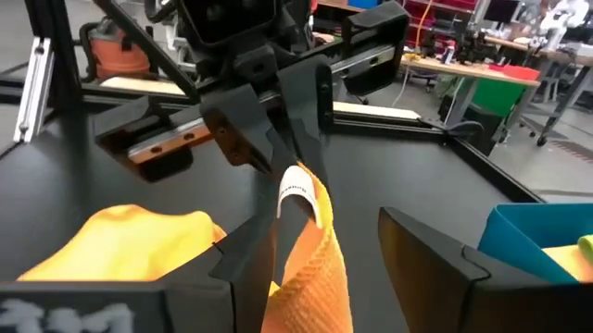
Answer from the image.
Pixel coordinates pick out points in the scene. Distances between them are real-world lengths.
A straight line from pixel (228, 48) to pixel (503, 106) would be 3.16 meters long.
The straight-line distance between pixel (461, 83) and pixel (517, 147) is 1.10 meters.
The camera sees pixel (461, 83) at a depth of 2.61 meters.
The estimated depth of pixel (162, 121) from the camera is 0.17 meters.
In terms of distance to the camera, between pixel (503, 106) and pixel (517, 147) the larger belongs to pixel (517, 147).
